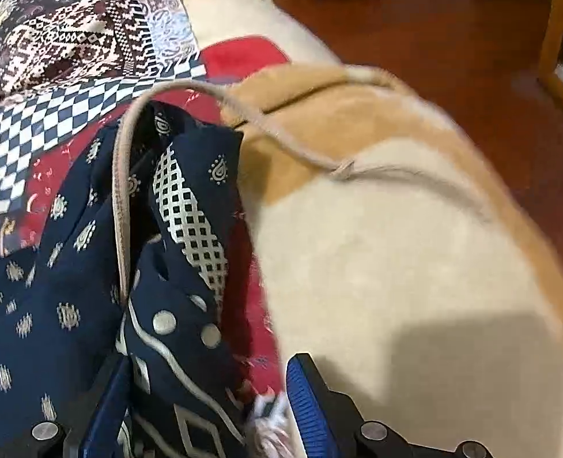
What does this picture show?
A bunched dark blue patterned cloth and a thin beige cord lie on a soft beige and tan surface with red and checkered fabric, with gripper parts visible at the bottom edge.
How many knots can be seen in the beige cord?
There is one knot visible in the cord.
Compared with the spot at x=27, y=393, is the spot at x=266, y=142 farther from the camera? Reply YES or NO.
YES
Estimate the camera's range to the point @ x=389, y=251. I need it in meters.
Roughly 0.137 m from the viewpoint.
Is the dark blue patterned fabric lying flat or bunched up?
The dark blue fabric is bunched up into folds.
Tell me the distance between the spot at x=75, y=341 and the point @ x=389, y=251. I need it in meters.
Straight line: 0.126 m.
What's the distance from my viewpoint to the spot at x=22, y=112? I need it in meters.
Roughly 0.254 m from the viewpoint.
